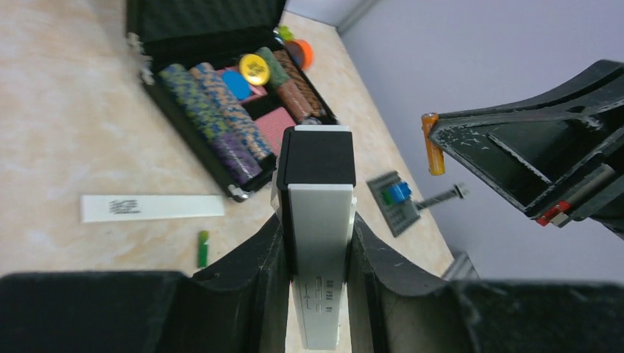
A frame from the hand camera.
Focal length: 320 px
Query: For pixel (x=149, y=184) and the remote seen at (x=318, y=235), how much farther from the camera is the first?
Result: 10.0 inches
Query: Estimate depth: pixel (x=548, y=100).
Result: 7.9 inches
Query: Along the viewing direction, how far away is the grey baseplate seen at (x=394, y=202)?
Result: 25.9 inches
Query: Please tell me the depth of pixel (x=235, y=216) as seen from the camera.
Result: 16.5 inches
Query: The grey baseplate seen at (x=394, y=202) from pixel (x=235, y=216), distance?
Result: 14.1 inches
